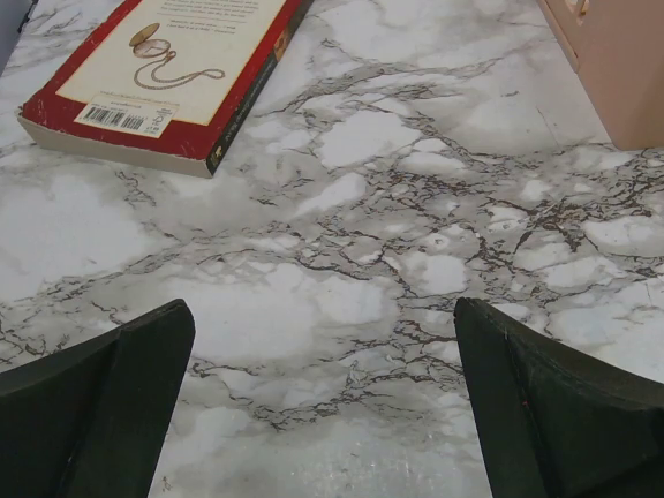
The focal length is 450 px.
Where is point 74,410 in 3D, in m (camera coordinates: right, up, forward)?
(-0.048, -0.030, 0.085)

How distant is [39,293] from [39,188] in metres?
0.077

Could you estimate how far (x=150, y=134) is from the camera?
26.7cm

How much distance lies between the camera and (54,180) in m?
0.280

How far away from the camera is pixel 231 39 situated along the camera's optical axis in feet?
1.007

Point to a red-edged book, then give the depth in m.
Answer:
[174,57], 0.302 m

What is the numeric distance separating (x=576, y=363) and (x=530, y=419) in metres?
0.015

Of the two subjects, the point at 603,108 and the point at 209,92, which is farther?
the point at 209,92

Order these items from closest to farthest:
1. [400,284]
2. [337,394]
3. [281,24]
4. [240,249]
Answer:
[337,394]
[400,284]
[240,249]
[281,24]

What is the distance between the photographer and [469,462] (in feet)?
0.552

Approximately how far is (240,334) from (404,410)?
0.266ft

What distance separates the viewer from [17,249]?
255mm

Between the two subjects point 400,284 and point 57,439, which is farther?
point 400,284

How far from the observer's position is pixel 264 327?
8.24 inches

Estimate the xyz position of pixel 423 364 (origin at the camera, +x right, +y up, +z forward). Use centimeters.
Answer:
(3.9, -4.9, 19.0)

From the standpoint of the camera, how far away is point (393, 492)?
0.167 m

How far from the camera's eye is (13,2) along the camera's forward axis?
430 millimetres

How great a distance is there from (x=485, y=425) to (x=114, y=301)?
0.611ft
